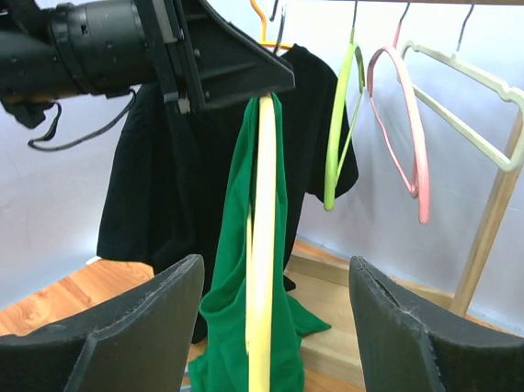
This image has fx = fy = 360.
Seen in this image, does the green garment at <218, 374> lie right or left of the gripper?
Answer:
left
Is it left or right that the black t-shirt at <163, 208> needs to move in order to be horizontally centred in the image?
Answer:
right
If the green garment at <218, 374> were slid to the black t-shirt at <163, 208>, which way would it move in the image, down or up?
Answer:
up
